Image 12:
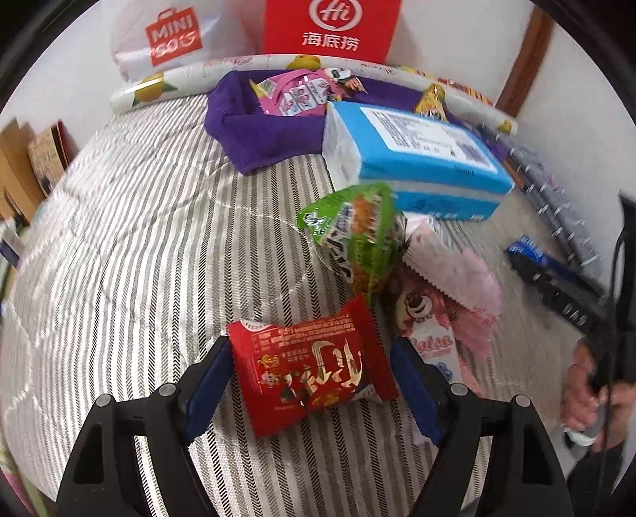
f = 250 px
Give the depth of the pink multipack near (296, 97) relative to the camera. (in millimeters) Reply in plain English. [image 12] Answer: Close to 185 mm.
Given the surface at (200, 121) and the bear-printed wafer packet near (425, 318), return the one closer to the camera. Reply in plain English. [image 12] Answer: Should be the bear-printed wafer packet near (425, 318).
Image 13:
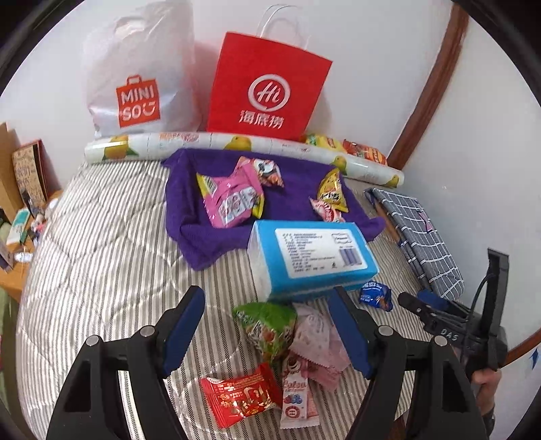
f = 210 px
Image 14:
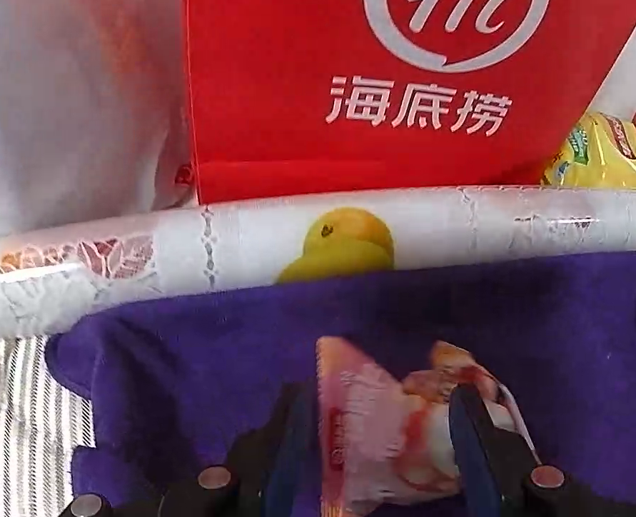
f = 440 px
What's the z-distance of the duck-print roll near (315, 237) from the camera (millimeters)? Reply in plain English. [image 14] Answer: Looks like 185 mm.
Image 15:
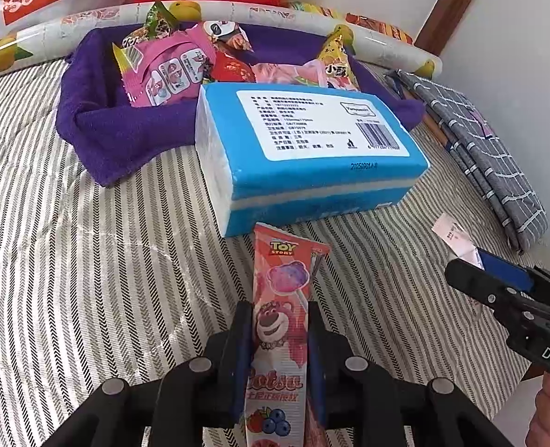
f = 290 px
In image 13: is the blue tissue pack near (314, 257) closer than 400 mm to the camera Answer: Yes
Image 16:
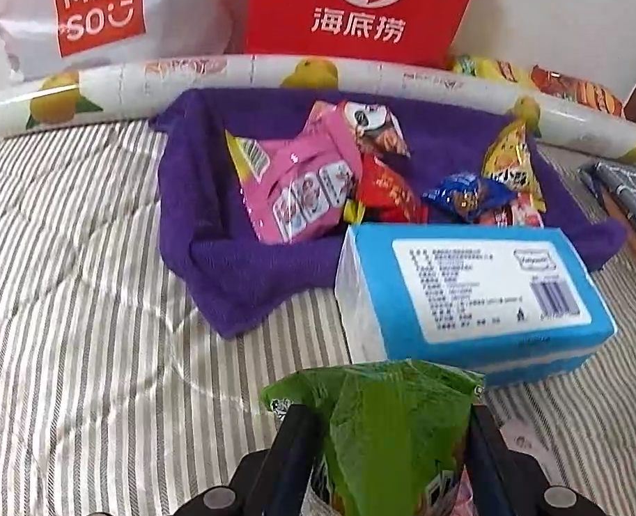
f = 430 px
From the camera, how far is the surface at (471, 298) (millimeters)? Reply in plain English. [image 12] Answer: Roughly 113 mm.
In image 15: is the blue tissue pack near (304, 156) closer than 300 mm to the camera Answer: Yes
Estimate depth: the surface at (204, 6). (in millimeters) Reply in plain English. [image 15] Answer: 279 mm, roughly.
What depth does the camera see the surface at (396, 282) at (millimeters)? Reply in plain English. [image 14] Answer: 203 mm.
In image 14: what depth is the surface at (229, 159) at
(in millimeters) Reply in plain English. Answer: 216 mm from the camera.
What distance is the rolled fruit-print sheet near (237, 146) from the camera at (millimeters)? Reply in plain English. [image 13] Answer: Roughly 375 mm from the viewpoint.
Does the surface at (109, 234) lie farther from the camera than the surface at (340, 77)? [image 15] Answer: No
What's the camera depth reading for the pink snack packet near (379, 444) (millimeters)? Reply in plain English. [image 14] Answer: Somewhere near 145 mm.
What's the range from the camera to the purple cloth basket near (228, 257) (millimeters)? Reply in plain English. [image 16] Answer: Maybe 233 mm.
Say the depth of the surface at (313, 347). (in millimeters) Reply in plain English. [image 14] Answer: I'd say 198 mm.
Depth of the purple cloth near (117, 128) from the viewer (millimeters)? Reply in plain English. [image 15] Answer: Its depth is about 162 mm.
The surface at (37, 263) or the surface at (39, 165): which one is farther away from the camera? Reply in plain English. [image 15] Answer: Probably the surface at (39, 165).
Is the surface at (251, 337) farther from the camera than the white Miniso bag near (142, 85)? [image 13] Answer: No
